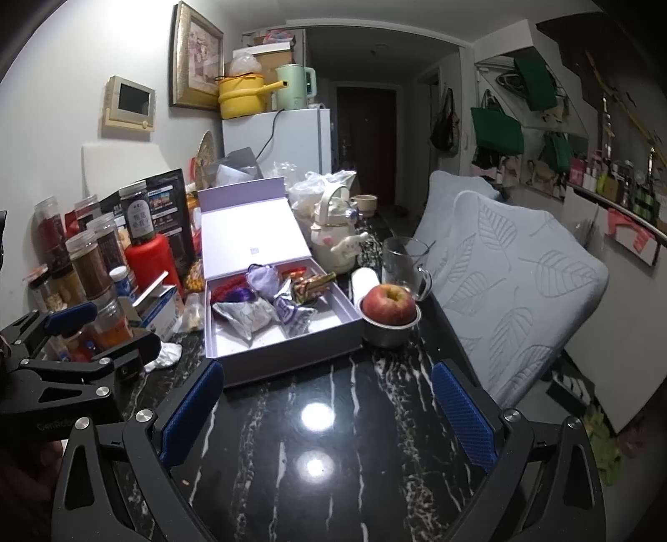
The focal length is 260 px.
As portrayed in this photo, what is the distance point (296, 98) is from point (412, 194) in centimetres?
278.5

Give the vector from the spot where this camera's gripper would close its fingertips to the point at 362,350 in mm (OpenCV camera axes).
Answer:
(51, 64, 249)

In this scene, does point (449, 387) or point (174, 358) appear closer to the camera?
point (449, 387)

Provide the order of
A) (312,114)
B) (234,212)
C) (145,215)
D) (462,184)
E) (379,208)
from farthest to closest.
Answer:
(379,208) → (312,114) → (462,184) → (234,212) → (145,215)

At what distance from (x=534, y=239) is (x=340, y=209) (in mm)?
409

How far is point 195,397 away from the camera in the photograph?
8.5 centimetres

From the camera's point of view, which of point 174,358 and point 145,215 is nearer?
point 174,358

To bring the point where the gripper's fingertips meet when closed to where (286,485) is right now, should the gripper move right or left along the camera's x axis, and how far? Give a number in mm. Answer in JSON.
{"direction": "left", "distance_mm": 45}

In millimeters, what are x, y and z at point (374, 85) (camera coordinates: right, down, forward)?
(687, -2967, 2936)

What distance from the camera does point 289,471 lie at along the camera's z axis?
0.724 ft

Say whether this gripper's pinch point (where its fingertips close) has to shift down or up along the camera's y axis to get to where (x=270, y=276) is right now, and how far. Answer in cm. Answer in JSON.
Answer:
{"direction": "up", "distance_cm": 5.1}

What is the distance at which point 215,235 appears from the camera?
528mm

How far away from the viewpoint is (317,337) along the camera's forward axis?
338mm

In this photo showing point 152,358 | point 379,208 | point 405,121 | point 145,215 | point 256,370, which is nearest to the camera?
point 152,358

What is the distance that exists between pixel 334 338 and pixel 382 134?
3869 millimetres

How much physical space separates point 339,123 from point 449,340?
12.505 ft

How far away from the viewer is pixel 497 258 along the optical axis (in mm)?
457

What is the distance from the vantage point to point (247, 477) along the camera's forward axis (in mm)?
210

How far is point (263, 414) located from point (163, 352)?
200mm

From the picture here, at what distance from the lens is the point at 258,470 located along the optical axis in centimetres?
21.9

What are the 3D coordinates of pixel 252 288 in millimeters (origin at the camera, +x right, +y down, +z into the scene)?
(-129, 7, 429)

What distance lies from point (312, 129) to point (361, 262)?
76.1cm

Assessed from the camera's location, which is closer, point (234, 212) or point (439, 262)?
point (234, 212)

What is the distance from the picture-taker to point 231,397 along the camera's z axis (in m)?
0.305

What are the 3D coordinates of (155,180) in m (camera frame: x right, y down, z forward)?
(-0.387, -0.233, 0.447)

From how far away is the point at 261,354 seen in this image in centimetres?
31.5

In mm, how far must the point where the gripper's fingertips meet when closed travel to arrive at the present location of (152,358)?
111
